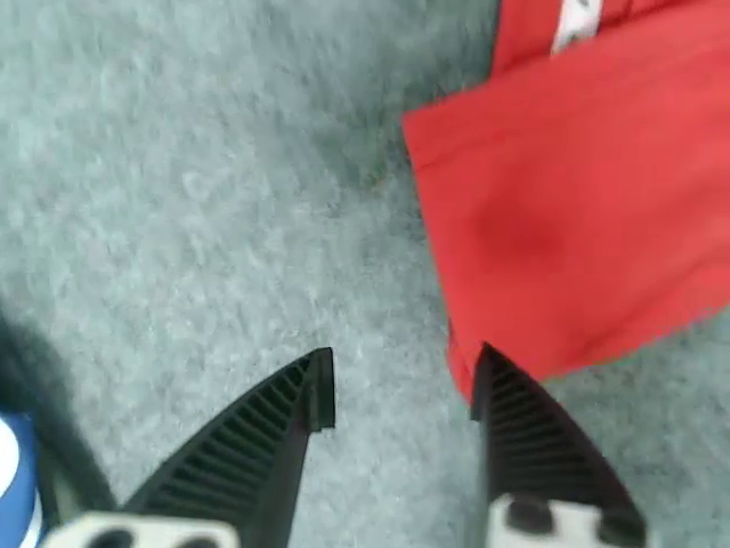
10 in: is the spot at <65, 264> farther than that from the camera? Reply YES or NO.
NO
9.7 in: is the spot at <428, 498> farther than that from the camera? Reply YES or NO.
NO
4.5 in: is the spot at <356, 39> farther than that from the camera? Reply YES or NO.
YES
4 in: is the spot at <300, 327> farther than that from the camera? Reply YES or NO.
YES
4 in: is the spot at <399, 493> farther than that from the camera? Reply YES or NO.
YES
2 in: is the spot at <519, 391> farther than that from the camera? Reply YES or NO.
YES
